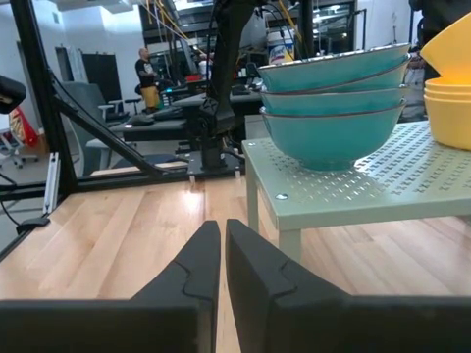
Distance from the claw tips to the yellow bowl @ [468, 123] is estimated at 0.284 m.
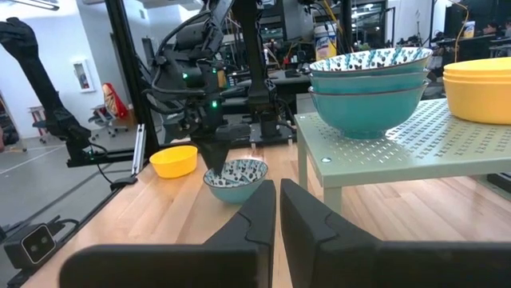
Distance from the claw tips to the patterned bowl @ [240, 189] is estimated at 0.326 m.
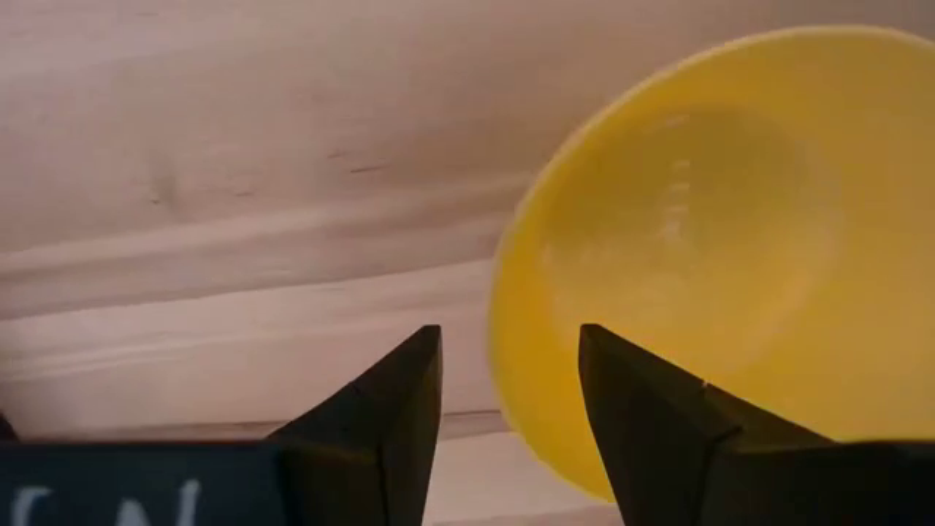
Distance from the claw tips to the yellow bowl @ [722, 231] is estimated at 0.080 m.
